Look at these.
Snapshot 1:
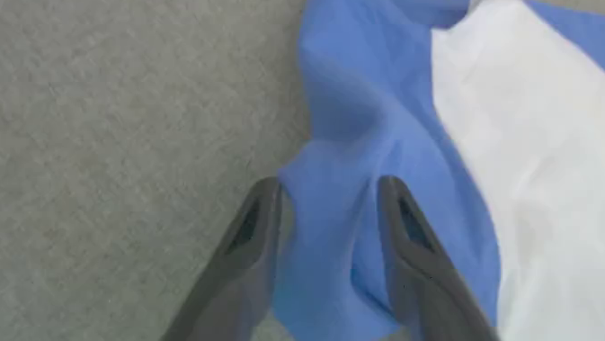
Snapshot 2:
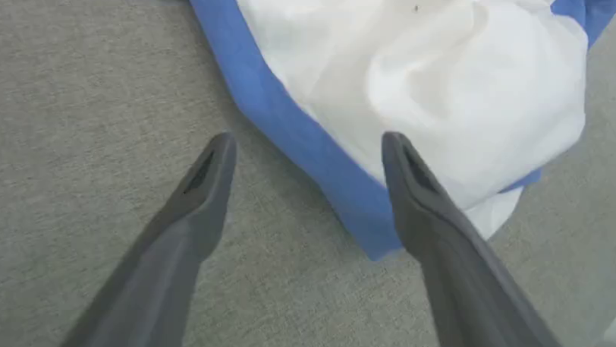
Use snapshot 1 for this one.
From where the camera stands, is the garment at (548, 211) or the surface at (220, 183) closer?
The surface at (220, 183)
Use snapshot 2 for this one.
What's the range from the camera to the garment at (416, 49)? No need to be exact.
About 174 mm
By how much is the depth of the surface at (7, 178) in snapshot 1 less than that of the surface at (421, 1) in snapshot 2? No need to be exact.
27 mm
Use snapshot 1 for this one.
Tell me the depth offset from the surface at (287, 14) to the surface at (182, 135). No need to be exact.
About -31 mm
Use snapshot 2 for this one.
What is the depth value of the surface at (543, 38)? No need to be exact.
About 194 mm
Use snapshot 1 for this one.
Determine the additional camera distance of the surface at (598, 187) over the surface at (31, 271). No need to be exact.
About 80 mm
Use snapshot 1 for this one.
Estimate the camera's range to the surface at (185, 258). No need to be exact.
About 163 mm
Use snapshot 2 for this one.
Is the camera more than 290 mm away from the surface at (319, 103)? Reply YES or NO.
NO
